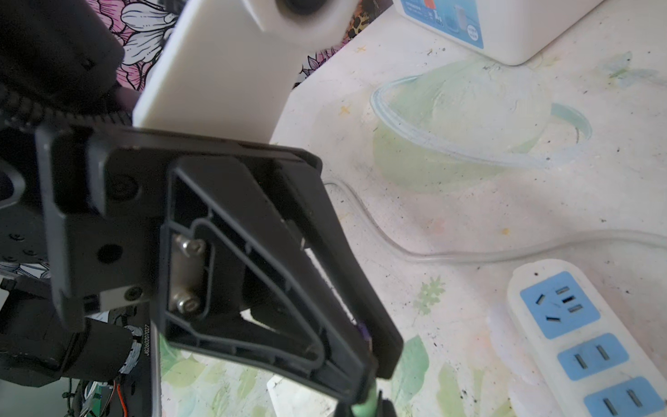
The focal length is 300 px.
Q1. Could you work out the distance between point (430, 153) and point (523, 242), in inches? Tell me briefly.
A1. Somewhere around 5.6 in.

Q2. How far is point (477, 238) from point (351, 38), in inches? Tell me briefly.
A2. roughly 18.6 in

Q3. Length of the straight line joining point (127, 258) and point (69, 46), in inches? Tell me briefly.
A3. That's roughly 3.5 in.

